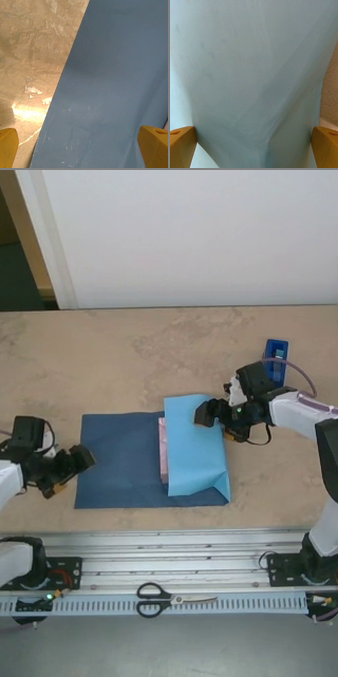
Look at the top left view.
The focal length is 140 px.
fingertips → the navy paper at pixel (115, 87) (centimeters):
7.2
